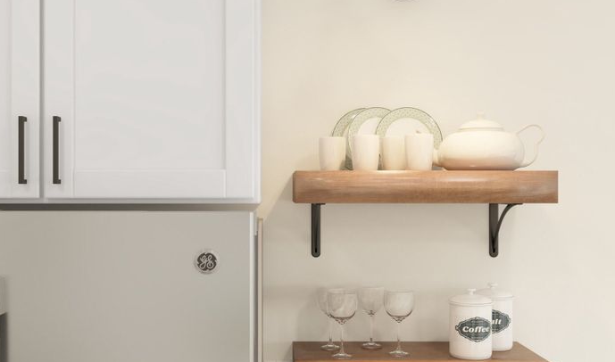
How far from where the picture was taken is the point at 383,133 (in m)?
1.72

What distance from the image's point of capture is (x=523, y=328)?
180 centimetres

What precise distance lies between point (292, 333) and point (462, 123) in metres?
0.76

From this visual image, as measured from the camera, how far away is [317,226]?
5.67 ft

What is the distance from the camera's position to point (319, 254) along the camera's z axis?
1759mm

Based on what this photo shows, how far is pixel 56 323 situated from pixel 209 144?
0.49m

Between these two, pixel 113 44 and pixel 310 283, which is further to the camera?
pixel 310 283

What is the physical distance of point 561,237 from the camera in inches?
71.7

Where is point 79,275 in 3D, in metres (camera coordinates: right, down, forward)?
(-0.43, 0.18, 1.19)

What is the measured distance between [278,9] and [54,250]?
0.96 m

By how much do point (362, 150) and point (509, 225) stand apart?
0.54m

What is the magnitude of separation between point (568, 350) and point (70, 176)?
141 cm

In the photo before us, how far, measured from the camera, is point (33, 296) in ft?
3.86

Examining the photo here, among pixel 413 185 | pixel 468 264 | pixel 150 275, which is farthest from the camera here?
pixel 468 264

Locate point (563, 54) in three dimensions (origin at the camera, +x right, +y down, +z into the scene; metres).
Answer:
(0.72, -0.35, 1.85)

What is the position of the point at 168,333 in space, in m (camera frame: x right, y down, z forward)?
(-0.27, 0.29, 1.19)

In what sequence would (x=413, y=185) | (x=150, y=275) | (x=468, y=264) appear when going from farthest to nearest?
(x=468, y=264)
(x=413, y=185)
(x=150, y=275)

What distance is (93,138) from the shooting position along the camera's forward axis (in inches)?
54.1

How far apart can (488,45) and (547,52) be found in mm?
168

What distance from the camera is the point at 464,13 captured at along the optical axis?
183cm

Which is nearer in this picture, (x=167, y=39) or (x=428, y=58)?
(x=167, y=39)

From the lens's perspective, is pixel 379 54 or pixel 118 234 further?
pixel 379 54

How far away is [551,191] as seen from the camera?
1.56 metres
